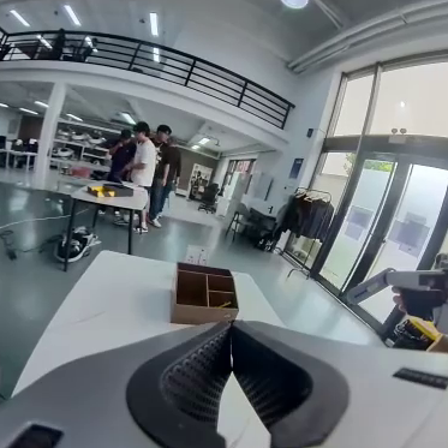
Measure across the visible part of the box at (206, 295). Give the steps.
Actual size ≈ 21.3 cm
Edges: (173, 291), (237, 299)
Size in the image = √((237 - 173)² + (299 - 291)²) = 64 px
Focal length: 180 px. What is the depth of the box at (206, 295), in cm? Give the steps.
Depth = focal length · actual size / size in the image = 180 · 21.3 / 64 = 59.9 cm
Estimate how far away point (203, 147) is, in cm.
571.2
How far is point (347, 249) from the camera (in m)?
2.641
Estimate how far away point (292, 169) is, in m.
3.766
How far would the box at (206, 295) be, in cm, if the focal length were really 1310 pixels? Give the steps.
Depth = focal length · actual size / size in the image = 1310 · 21.3 / 64 = 436.0 cm
